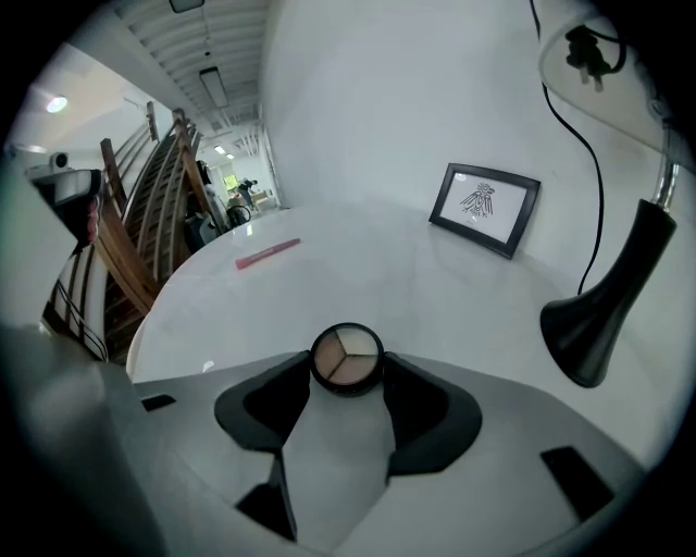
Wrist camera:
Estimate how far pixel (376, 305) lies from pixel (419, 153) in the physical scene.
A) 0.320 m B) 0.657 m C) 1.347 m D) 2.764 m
A) 0.320 m
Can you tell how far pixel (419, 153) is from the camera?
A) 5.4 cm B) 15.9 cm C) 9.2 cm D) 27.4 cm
D) 27.4 cm
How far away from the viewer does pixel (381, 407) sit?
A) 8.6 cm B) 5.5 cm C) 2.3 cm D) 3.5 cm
A) 8.6 cm
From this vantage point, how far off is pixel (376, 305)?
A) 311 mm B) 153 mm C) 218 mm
B) 153 mm
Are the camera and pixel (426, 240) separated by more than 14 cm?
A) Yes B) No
A) Yes
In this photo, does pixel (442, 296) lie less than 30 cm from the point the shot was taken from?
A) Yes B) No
A) Yes
